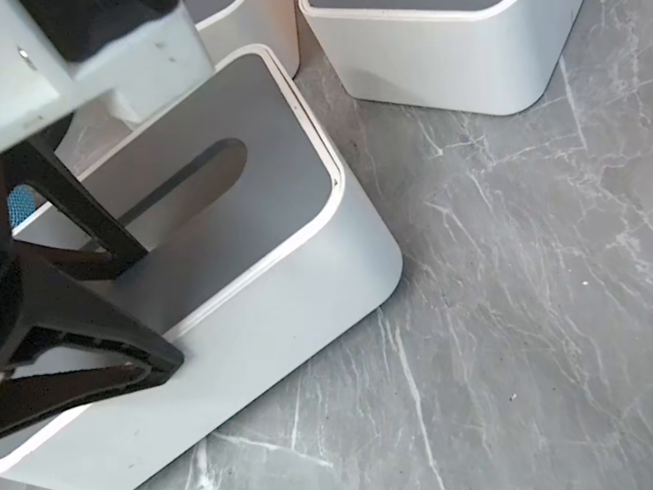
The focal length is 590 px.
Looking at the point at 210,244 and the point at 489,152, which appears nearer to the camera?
the point at 210,244

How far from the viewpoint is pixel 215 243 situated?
238 mm

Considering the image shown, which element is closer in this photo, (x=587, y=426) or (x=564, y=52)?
(x=587, y=426)

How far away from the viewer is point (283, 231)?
22.8 cm

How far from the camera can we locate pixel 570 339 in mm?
227

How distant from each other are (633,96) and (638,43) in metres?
0.032

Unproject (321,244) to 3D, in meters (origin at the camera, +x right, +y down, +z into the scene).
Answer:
(-0.001, 0.000, 0.224)

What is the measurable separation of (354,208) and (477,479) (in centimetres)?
10.6

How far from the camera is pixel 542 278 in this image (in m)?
0.245

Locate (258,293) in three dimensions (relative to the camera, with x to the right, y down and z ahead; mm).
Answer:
(-25, 17, 228)

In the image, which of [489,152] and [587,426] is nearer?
[587,426]

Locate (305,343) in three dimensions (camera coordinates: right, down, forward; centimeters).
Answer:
(-0.8, 4.0, 25.8)

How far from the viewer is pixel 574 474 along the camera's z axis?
0.204m

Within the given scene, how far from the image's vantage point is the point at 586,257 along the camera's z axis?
24.1 centimetres

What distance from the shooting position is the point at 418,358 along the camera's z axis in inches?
9.96

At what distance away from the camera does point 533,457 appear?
0.213 meters

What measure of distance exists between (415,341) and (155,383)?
0.108m

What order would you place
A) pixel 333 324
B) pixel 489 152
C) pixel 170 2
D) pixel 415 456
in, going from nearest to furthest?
pixel 170 2
pixel 415 456
pixel 333 324
pixel 489 152

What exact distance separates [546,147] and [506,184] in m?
0.026

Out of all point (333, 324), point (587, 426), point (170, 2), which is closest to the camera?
point (170, 2)

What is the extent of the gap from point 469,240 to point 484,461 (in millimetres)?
94

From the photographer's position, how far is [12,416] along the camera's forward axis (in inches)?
7.48

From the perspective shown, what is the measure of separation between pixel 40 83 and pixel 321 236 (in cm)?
10.6
